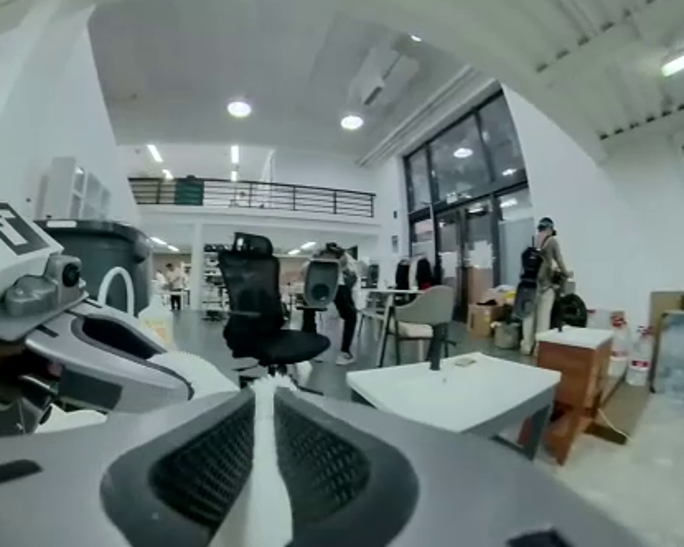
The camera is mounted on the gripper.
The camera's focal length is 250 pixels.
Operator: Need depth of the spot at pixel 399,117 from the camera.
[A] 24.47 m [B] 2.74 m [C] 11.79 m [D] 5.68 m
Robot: [D] 5.68 m
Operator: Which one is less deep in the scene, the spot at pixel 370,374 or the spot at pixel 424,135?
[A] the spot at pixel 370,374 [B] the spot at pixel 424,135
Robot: [A] the spot at pixel 370,374
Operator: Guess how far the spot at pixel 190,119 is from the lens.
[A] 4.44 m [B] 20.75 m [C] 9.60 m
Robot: [A] 4.44 m
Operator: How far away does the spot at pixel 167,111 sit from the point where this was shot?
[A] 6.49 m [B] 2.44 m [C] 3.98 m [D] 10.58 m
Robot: [C] 3.98 m
